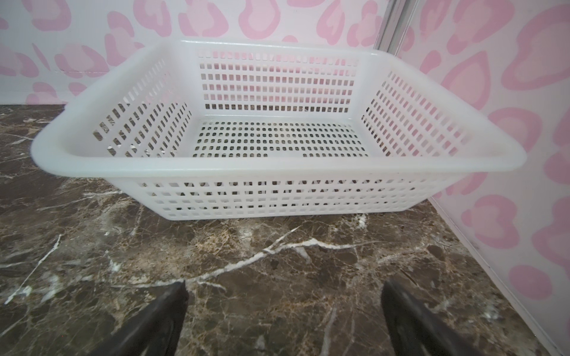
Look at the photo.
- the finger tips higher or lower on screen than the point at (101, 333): higher
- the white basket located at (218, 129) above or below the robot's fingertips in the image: above
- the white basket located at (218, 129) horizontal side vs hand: left
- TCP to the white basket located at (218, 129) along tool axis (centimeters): 25
